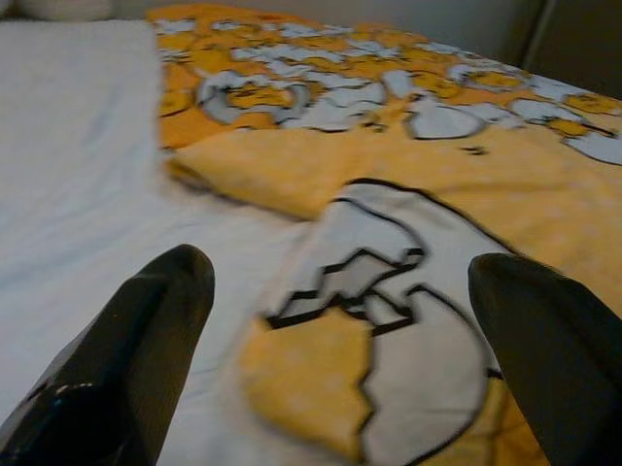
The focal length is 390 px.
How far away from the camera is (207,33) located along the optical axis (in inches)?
35.98

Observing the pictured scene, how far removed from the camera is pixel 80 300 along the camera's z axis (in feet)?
0.902

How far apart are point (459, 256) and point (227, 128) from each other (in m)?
0.328

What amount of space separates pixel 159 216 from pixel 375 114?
26.7 cm

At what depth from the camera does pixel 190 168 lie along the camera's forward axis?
376 mm

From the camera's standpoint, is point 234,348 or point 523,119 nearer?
point 234,348

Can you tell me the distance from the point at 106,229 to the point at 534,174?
1.198ft

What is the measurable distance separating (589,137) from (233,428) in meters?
0.603

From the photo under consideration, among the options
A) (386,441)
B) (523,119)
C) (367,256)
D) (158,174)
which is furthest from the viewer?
(523,119)

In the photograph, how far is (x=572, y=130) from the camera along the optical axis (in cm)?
57.9

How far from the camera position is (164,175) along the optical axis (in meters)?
0.410

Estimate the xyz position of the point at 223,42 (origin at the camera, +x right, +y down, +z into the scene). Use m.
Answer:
(-0.189, -0.409, 0.861)

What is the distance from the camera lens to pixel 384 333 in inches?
10.20

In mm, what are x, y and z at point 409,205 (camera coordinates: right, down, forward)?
(78, -20, 315)

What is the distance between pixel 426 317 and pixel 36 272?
28.0cm

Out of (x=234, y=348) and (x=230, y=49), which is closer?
(x=234, y=348)

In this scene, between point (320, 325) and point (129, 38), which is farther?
point (129, 38)

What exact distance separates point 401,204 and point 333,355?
0.132 m

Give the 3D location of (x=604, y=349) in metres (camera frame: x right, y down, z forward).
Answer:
(0.046, 0.019, 0.063)

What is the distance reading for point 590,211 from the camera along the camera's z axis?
320mm

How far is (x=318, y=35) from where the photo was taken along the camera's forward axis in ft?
3.259

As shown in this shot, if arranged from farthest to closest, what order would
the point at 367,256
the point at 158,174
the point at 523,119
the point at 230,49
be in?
the point at 230,49 > the point at 523,119 > the point at 158,174 > the point at 367,256

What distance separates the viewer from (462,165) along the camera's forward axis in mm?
340
